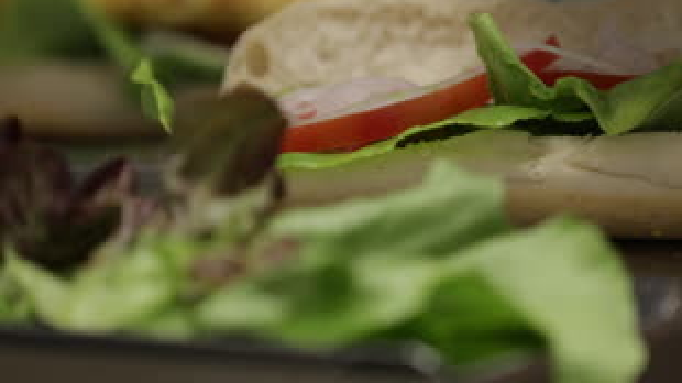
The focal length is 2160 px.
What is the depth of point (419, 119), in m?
0.54
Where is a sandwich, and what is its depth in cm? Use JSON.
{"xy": [592, 104], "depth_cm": 52.7}
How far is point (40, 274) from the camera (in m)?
0.42
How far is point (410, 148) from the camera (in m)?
0.53
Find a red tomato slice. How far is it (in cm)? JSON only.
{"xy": [401, 111], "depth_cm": 53.9}
